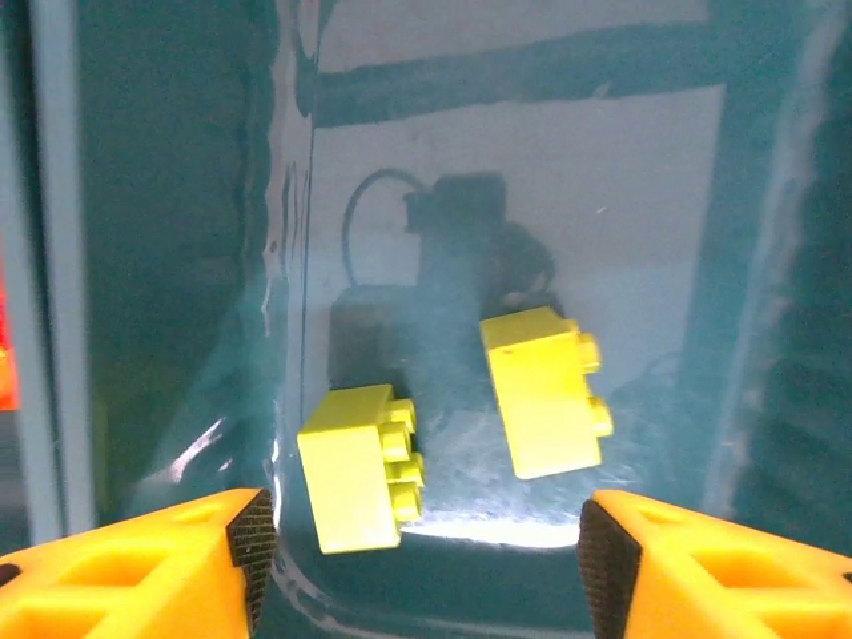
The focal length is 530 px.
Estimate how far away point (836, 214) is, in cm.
12.2
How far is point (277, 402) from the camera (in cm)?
15.1
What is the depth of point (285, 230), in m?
0.141
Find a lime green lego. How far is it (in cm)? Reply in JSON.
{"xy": [362, 466], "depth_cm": 12.0}
